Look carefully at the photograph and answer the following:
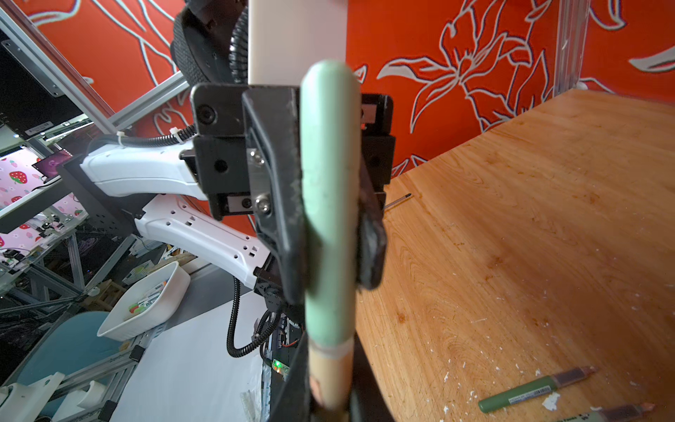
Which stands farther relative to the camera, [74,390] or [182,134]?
[74,390]

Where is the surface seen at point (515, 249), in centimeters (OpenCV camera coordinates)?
(29.2, 6.4, 37.3)

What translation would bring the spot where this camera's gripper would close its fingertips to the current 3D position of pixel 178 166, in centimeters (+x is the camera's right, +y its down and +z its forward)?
(-19.1, -9.6, 20.2)

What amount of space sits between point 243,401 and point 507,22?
2.940 feet

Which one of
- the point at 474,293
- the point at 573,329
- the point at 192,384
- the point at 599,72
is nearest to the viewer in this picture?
the point at 573,329

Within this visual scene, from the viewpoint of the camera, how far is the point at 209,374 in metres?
0.459

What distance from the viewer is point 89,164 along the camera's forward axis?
301mm

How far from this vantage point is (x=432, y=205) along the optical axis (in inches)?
20.44

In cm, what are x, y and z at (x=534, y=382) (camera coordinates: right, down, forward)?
(22.1, 17.7, 25.4)

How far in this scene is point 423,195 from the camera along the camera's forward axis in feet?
1.818

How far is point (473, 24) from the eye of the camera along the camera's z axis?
533 millimetres

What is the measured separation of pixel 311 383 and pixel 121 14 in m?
0.670

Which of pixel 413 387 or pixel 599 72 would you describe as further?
pixel 599 72

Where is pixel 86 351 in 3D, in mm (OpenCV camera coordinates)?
(-771, 430, 746)

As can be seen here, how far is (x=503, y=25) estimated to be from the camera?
541 mm

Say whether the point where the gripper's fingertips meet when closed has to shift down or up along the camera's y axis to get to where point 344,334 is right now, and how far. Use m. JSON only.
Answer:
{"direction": "up", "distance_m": 0.021}

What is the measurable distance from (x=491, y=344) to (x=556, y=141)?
1.435 feet

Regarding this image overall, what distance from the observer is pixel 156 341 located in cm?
60.1

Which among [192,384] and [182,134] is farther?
[192,384]

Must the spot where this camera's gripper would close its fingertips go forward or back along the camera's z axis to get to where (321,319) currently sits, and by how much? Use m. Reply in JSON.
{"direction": "back", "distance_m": 0.039}

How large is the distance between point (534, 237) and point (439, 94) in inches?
15.51

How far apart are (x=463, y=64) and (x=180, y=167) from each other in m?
0.649

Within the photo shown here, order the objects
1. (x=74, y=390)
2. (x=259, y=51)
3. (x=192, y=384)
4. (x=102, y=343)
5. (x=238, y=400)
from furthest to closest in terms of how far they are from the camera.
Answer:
(x=102, y=343)
(x=74, y=390)
(x=192, y=384)
(x=238, y=400)
(x=259, y=51)

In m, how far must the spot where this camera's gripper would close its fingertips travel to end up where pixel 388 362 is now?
0.303

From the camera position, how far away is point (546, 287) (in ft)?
1.047

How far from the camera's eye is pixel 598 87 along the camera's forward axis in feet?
1.818

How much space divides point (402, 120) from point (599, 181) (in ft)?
1.286
